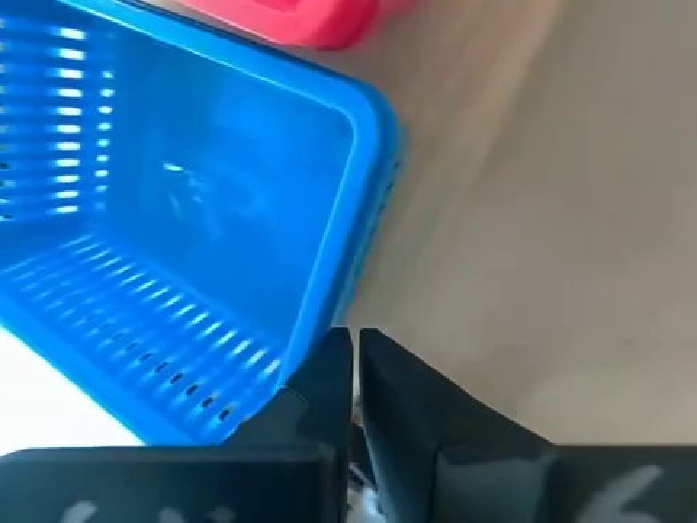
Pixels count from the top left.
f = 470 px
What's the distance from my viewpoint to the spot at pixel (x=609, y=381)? 0.19 meters, roughly.
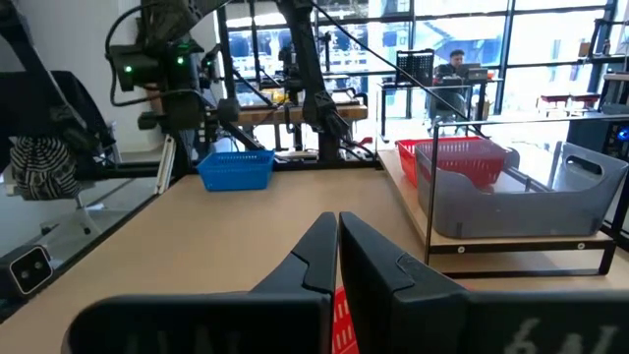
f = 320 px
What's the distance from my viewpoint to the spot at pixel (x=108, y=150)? 0.84 meters, roughly.
